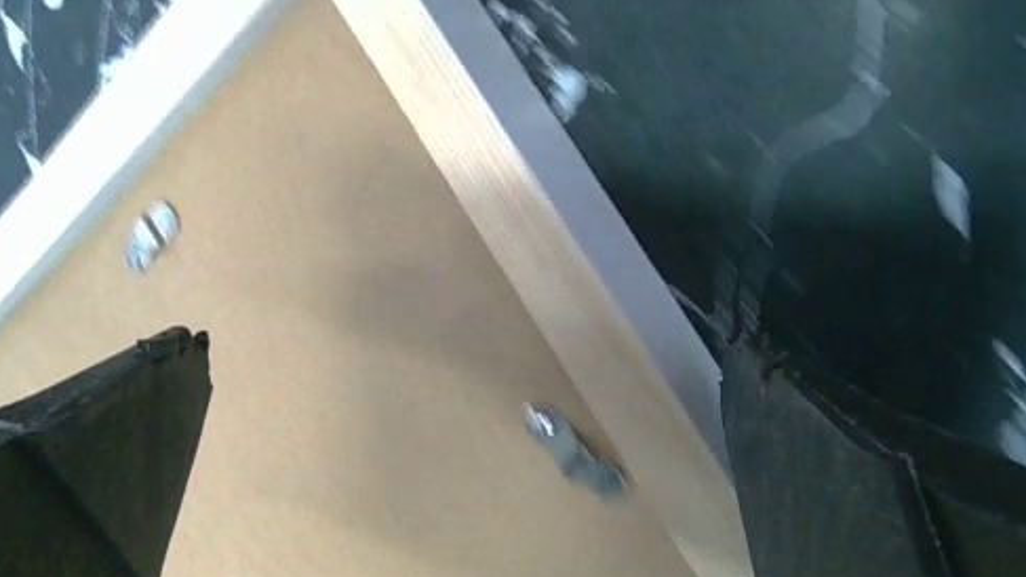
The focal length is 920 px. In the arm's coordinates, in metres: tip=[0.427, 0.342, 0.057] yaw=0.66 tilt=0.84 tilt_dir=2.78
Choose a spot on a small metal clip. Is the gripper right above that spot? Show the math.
Small metal clip: pixel (586, 470)
Spot straight below the gripper: (531, 314)
Error right in the picture ~ 0.011 m
Error up in the picture ~ -0.030 m
Picture right, in the arm's axes = (cos(yaw), sin(yaw)) = (cos(0.66), sin(0.66)) = (0.790, 0.613)
Picture up, in the arm's axes = (-sin(yaw), cos(yaw)) = (-0.613, 0.790)
Move = error right * picture right + error up * picture up = 0.011 * (0.790, 0.613) + (-0.030) * (-0.613, 0.790) = (0.027, -0.017) m
Target = tip + move = (0.427, 0.342) + (0.027, -0.017) = (0.454, 0.325) m
Length of the move = sqrt(0.027**2 + (-0.017)**2) = 0.032 m
Lined up (within 0.02 m)? 0.032 >= 0.02, so no
